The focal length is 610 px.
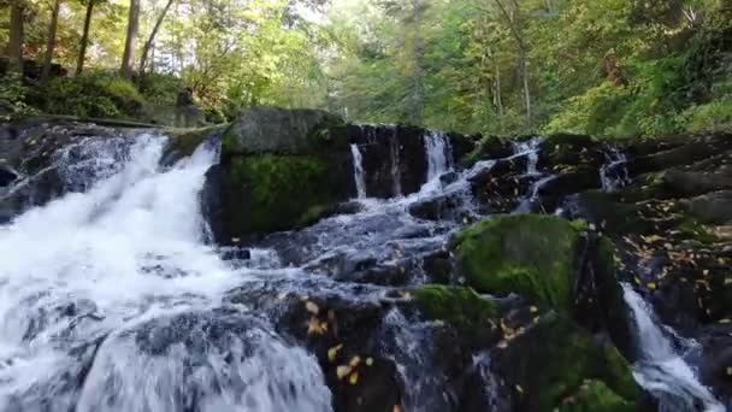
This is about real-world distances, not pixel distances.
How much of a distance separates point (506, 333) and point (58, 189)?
21.2 ft

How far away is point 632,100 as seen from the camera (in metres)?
12.7

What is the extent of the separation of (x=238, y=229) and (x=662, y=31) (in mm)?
9396

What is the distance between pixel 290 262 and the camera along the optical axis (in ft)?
22.7

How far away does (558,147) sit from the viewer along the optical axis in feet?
32.4

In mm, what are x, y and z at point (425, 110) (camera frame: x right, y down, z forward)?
(2105, -3380, 21719)

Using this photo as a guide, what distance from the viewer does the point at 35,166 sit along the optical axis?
8.74 meters

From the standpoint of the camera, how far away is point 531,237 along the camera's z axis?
17.8ft

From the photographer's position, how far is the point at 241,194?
8.47m

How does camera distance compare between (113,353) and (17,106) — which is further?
(17,106)

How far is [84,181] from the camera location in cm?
845

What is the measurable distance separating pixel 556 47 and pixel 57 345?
12.1 metres

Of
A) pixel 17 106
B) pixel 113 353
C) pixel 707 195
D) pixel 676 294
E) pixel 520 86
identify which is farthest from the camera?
pixel 520 86

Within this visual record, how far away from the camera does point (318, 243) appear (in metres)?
7.45

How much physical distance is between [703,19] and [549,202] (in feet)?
18.9

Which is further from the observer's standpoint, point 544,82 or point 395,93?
point 395,93

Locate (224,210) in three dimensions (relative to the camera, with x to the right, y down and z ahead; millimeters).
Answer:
(-1919, 57, 8344)

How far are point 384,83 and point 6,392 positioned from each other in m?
20.2

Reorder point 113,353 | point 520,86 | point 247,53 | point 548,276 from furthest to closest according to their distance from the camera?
point 520,86, point 247,53, point 548,276, point 113,353

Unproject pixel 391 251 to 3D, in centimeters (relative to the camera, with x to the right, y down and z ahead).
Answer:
(26, 46, 627)

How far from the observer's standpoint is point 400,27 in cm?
2177

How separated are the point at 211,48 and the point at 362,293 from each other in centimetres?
1251
